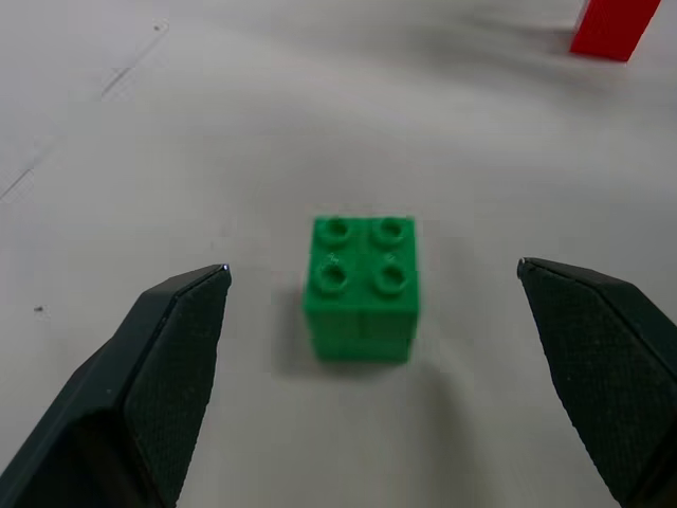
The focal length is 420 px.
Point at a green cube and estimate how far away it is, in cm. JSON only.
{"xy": [360, 287], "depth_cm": 11.8}
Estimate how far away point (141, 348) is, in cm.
6.2
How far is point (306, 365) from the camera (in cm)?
13.9
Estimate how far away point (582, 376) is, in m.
0.076
